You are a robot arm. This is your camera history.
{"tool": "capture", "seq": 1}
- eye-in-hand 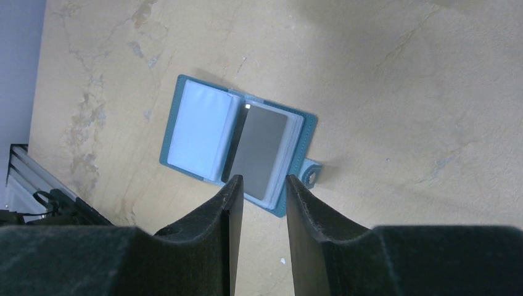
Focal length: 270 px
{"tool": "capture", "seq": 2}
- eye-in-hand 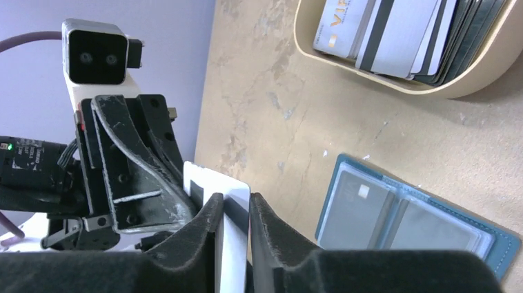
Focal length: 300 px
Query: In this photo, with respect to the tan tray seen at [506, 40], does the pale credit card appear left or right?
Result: left
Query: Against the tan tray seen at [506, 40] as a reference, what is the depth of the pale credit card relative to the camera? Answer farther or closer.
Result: farther
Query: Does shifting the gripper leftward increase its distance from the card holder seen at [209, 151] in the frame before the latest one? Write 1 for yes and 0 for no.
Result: 0
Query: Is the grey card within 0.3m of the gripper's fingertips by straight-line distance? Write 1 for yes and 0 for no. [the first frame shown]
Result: 1
